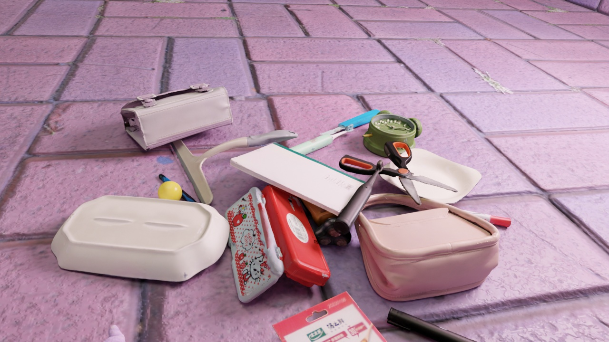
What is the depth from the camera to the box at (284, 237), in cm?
67.2
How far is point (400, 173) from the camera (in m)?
0.806
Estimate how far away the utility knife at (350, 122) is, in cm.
104.4
